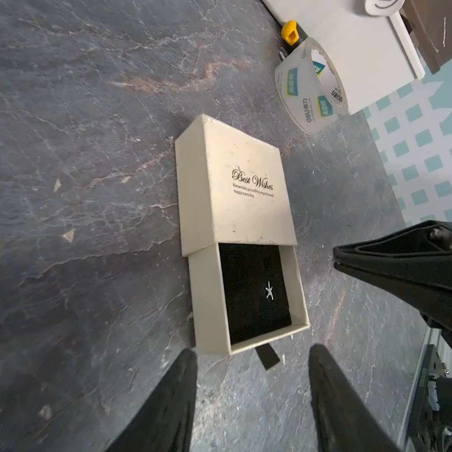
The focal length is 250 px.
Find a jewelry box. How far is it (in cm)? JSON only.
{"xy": [235, 187], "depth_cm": 16.1}
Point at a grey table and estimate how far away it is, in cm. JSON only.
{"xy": [43, 196], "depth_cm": 11.9}
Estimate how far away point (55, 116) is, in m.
0.132
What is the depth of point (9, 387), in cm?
9.4
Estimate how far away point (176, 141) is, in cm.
18.0
